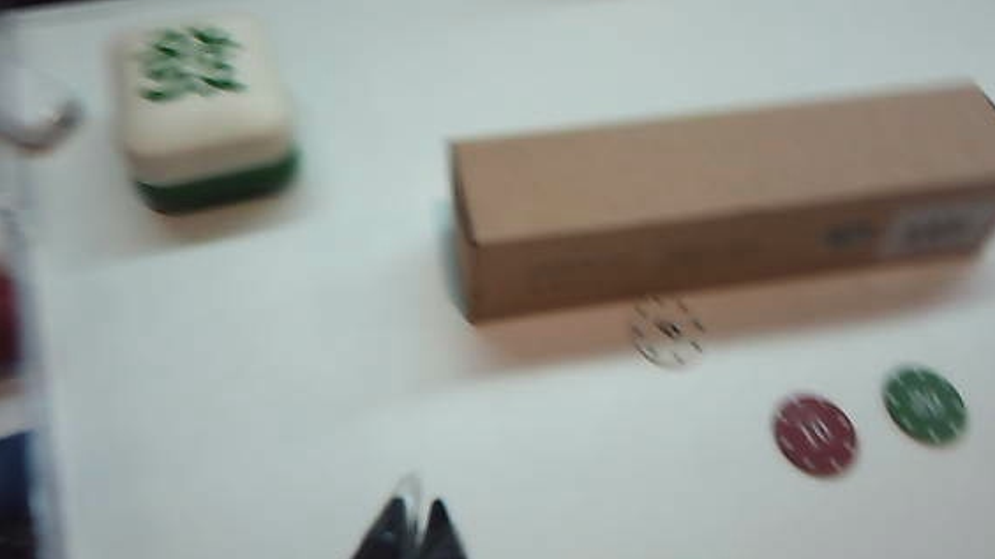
In this image, how far are the gripper's fingertips from the brown rectangular box at pixel (595,214), in inches? Return JSON.
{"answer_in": 11.1}
How much does the wrist need to advance for the fingertips to be even with the green chip at pixel (925,404), in inches? Return JSON.
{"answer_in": 9.3}
After going 4in forward, am I still short of the dark red chip at pixel (815,434)? Return JSON.
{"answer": true}
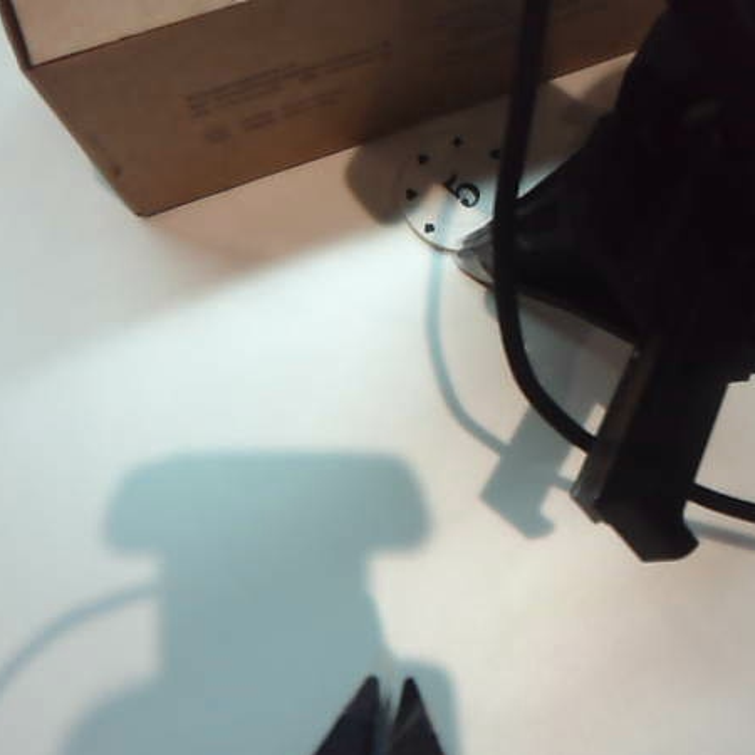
In this image, how far are the gripper's fingertips from the brown rectangular box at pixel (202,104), in inches? Return JSON.
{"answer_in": 6.7}
